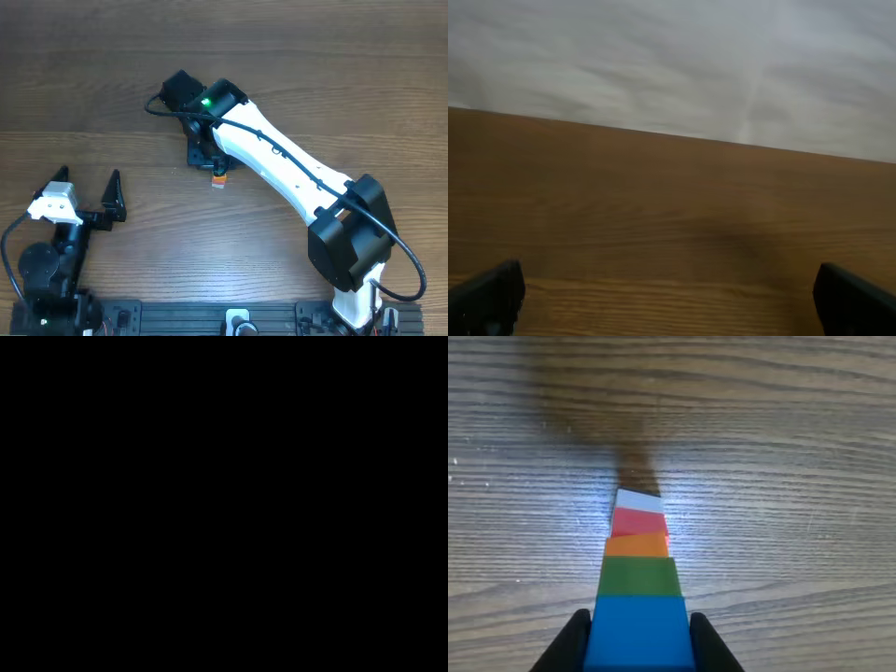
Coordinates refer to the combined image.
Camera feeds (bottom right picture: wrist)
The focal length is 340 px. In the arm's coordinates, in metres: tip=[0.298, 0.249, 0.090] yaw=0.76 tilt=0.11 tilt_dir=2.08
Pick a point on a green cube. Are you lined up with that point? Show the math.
Green cube: at (639, 577)
Spot straight below the gripper: (639, 630)
Offset right in the picture ≈ 0.000 m
Offset up in the picture ≈ 0.009 m
Picture right, in the arm's axes = (cos(yaw), sin(yaw)) = (cos(0.76), sin(0.76)) = (0.725, 0.689)
Picture up, in the arm's axes = (-sin(yaw), cos(yaw)) = (-0.689, 0.725)
Move = offset right · picture right + offset up · picture up = 0.000 · (0.725, 0.689) + 0.009 · (-0.689, 0.725) = (-0.006, 0.007) m
New position = tip + move = (0.298, 0.249) + (-0.006, 0.007) = (0.292, 0.256) m
Length of the move = √((-0.006)² + 0.007²) = 0.009 m
Lined up (within 0.02 m)? 0.009 < 0.02, so yes
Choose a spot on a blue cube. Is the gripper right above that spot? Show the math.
Blue cube: at (639, 632)
Spot straight below the gripper: (639, 630)
Offset right in the picture ≈ 0.000 m
Offset up in the picture ≈ 0.010 m
Picture right, in the arm's axes = (cos(yaw), sin(yaw)) = (cos(0.76), sin(0.76)) = (0.725, 0.689)
Picture up, in the arm's axes = (-sin(yaw), cos(yaw)) = (-0.689, 0.725)
Move = offset right · picture right + offset up · picture up = 0.000 · (0.725, 0.689) + 0.010 · (-0.689, 0.725) = (-0.007, 0.007) m
New position = tip + move = (0.298, 0.249) + (-0.007, 0.007) = (0.291, 0.256) m
Length of the move = √((-0.007)² + 0.007²) = 0.010 m
Lined up (within 0.02 m)? 0.010 < 0.02, so yes
